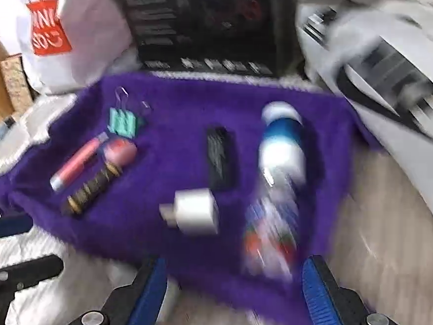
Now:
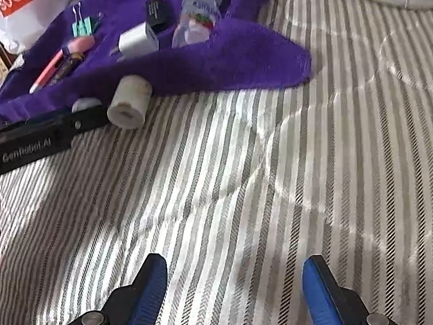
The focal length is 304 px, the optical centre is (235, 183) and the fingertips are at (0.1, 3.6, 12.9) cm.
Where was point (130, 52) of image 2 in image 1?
[187, 227]
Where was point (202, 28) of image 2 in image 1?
[284, 257]
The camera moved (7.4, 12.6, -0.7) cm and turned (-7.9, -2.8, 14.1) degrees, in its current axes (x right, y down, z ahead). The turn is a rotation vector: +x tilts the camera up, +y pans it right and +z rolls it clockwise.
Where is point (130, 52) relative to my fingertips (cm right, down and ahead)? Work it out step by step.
In image 1: (187, 227)
Lens distortion: too large to triangulate
Depth: about 24.3 cm
Right of the camera: about -9.4 cm
Down from the camera: about -11.7 cm
From the fingertips = (right, down, depth) - fingertips = (-9.4, -11.7, 24.3) - (0.1, 3.6, 12.9) = (-9.5, -15.3, 11.4) cm
If I closed now, would that point be between the fingertips? no
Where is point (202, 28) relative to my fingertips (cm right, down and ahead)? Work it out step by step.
In image 1: (284, 257)
Lens distortion: too large to triangulate
Depth: about 20.3 cm
Right of the camera: about -2.4 cm
Down from the camera: about -11.4 cm
From the fingertips = (right, down, depth) - fingertips = (-2.4, -11.4, 20.3) - (0.1, 3.6, 12.9) = (-2.5, -15.0, 7.4) cm
If I closed now, would that point be between the fingertips? no
